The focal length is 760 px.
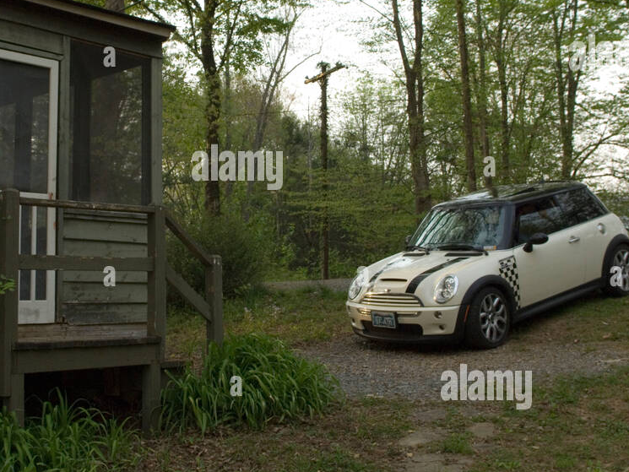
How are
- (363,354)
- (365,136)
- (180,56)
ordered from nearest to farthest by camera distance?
(363,354) < (180,56) < (365,136)

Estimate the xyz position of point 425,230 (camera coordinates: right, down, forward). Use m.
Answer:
(1.55, -0.09, 10.85)

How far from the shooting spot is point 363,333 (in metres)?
9.90

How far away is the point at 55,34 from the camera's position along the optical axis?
6.92 metres

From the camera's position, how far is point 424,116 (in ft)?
79.3

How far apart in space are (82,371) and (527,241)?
5.85m

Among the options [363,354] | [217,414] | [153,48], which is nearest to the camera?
[217,414]

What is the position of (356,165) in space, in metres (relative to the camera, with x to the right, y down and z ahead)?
(1.67, -2.88, 30.79)

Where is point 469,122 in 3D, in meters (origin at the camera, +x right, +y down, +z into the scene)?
(3.75, -2.79, 18.94)

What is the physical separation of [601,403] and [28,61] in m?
5.87

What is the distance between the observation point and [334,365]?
9.11 meters

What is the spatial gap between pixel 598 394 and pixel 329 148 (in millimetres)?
30034

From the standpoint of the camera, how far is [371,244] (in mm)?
29802

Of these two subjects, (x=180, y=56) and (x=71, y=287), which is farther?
(x=180, y=56)

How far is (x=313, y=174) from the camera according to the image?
28.2 meters

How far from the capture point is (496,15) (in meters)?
25.2

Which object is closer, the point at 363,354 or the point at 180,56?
the point at 363,354

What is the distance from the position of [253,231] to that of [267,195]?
1903cm

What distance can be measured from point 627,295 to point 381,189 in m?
17.8

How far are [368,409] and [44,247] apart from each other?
329 cm

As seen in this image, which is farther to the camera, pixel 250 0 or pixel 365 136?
pixel 365 136

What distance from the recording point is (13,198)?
17.1 feet

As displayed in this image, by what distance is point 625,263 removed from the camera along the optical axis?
11.2m
